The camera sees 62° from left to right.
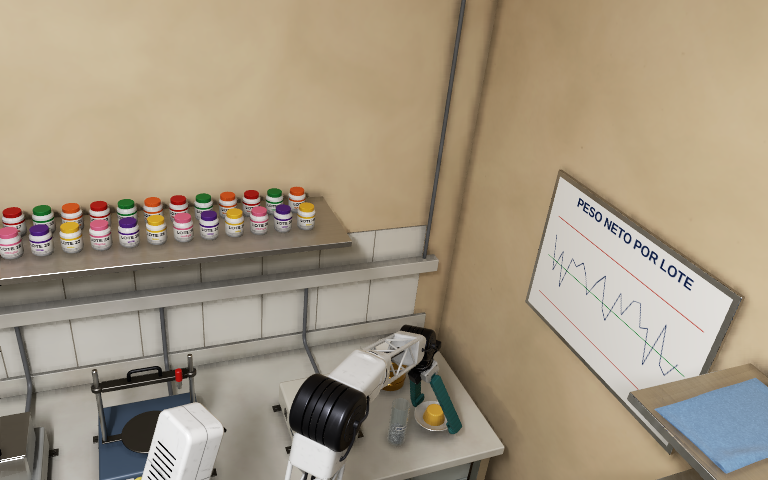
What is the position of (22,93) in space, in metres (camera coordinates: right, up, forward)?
(-0.920, 0.373, 1.626)

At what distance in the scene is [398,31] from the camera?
6.272 feet

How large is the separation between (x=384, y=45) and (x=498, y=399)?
4.085 ft

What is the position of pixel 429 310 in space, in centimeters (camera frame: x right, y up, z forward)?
(18.1, -28.0, 253.9)

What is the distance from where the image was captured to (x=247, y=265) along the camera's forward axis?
6.957 ft

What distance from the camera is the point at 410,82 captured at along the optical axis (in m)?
2.010

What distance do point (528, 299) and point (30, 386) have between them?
157.8 cm

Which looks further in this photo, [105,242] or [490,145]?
[490,145]

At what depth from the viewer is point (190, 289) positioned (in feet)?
6.725

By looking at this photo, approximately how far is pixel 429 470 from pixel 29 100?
153.3 centimetres

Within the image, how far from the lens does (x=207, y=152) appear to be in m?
1.881

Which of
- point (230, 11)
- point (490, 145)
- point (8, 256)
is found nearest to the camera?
point (8, 256)

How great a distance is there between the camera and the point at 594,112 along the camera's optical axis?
162.7cm

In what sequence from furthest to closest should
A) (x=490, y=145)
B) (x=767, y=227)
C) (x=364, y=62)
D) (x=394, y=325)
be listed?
(x=394, y=325), (x=490, y=145), (x=364, y=62), (x=767, y=227)

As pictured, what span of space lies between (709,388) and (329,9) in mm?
1348

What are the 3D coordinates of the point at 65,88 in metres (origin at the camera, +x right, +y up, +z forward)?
(-0.826, 0.393, 1.656)

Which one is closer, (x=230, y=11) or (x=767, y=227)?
(x=767, y=227)

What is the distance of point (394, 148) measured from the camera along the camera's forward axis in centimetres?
210.9

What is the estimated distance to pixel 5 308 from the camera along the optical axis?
1.877 meters

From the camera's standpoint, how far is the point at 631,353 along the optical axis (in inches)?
61.95

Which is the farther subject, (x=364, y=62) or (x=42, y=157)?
(x=364, y=62)

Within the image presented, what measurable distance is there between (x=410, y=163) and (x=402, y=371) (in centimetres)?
81.9

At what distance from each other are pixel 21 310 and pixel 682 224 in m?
1.801
